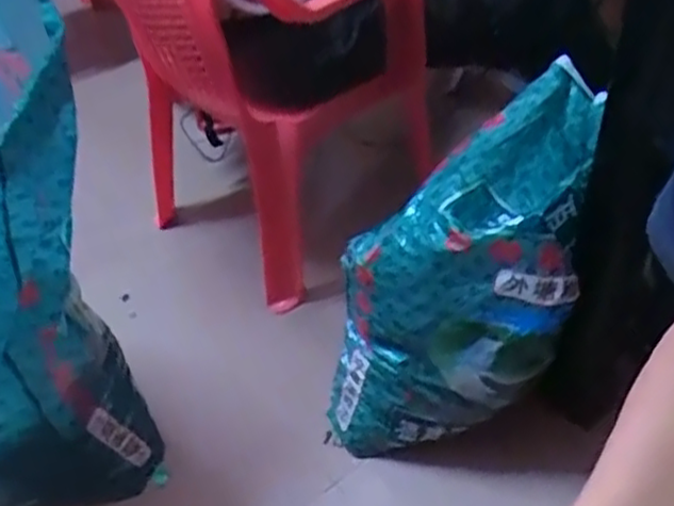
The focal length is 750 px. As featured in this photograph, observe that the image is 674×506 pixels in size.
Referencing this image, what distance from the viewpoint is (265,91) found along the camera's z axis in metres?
0.975

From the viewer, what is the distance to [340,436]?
100.3cm

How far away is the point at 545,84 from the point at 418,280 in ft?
0.943

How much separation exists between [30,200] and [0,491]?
41.2 centimetres

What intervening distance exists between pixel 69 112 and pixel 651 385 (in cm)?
57.9

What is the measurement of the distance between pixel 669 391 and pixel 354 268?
528 mm

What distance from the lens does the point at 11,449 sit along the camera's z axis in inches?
32.60

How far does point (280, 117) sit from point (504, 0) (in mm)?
488

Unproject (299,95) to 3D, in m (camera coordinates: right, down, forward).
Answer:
(-0.052, -0.219, 1.040)

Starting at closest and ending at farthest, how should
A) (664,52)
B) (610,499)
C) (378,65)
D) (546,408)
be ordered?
(610,499) → (664,52) → (546,408) → (378,65)

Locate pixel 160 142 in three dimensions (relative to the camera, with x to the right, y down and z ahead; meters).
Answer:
(-0.279, -0.175, 1.186)

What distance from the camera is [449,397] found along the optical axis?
36.21 inches

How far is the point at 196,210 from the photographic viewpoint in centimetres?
143.2

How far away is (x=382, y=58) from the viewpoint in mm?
1176

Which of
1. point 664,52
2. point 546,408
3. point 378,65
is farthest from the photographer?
point 378,65

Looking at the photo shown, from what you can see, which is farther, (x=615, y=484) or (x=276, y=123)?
(x=276, y=123)

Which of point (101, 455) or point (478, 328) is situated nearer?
point (478, 328)

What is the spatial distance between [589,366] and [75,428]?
0.666 meters

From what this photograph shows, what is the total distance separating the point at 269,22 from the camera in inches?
37.51

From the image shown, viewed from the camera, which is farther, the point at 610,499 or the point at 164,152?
the point at 164,152

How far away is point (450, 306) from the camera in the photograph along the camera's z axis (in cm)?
82.8

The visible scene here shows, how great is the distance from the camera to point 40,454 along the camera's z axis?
869 millimetres

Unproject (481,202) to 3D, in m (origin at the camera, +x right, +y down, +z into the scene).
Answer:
(0.162, -0.056, 0.837)
